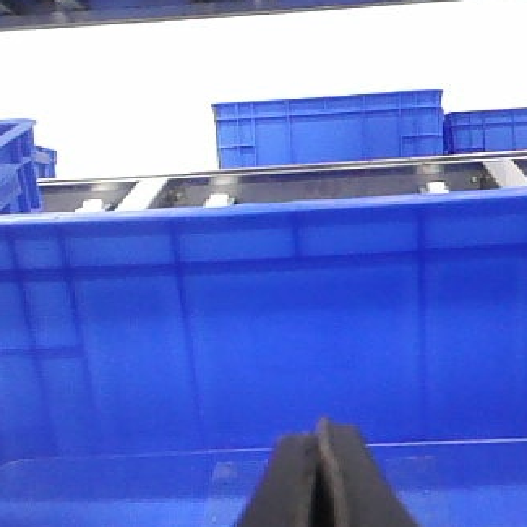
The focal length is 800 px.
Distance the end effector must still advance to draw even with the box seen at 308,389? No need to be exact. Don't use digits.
thirty-three centimetres

